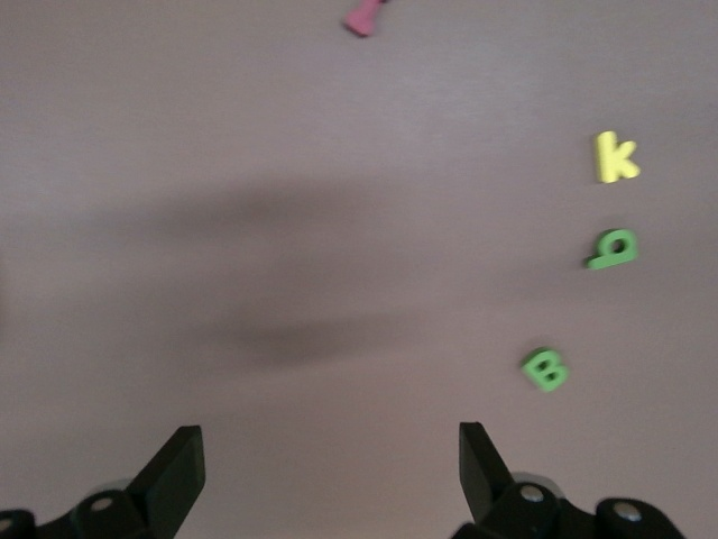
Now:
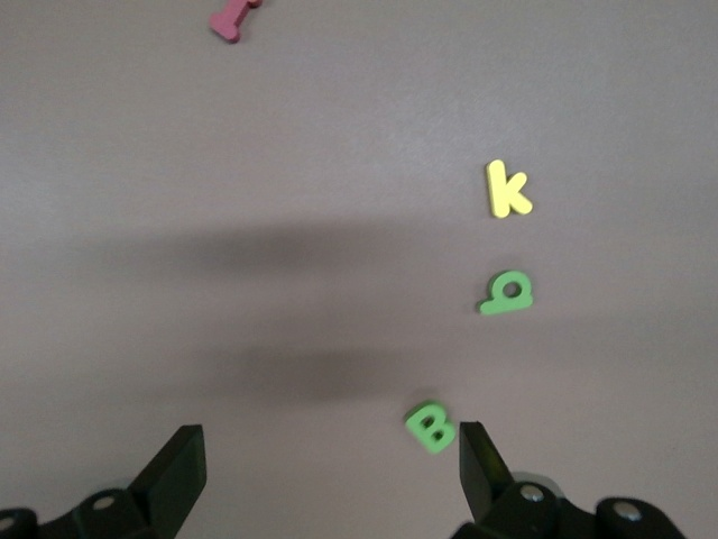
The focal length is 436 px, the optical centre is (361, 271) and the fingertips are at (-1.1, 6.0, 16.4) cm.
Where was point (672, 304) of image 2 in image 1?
out of view
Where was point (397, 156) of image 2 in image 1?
[509, 132]
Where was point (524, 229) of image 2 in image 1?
[631, 192]
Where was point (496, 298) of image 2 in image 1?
[602, 254]
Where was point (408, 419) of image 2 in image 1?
[524, 364]
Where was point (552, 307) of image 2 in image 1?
[657, 259]
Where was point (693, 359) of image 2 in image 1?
out of view
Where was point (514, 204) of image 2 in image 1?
[622, 170]
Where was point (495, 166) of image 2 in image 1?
[605, 137]
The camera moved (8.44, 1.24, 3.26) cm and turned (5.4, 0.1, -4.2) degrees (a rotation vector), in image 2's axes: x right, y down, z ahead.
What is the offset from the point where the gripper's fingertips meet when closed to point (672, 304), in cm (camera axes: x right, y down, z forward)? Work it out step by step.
In image 1: out of view, so can't triangulate
Depth by eye ≈ 27.0 cm
Right of the camera ≈ 19.6 cm
Down from the camera ≈ 2.1 cm
Offset = (right, down, depth) − fingertips = (19.6, 2.1, 27.0) − (-1.1, 6.0, 16.4) = (20.7, -3.9, 10.6) cm
Would closing now pinch that exact spot? no
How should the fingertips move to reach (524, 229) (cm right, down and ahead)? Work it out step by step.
In image 1: (631, 192)
Lens distortion: small
With the camera's turn undone = (631, 192) rotated by (-5.4, -0.1, 4.2) degrees = (631, 253)
Shift in x = 631 − 524 = 107 px
Pixels from centre = 631 − 361 = 270 px
Depth = (focal length × move right − pixels from centre × move ahead) / shift = (436 × 8.44 − 270 × 3.26) / 107 = (3679.84 − 880.2) / 107 = 2799.64 / 107 = 26.2 cm
Right of the camera = (x − centre x) × depth / focal length = (524 − 361) × 26.2 / 436 = 9.8 cm
Down from the camera = (y − centre y) × depth / focal length = (229 − 271) × 26.2 / 436 = -2.5 cm
Offset = (right, down, depth) − fingertips = (9.8, -2.5, 26.2) − (-1.1, 6.0, 16.4) = (10.9, -8.5, 9.8) cm
Would closing now pinch that exact spot? no
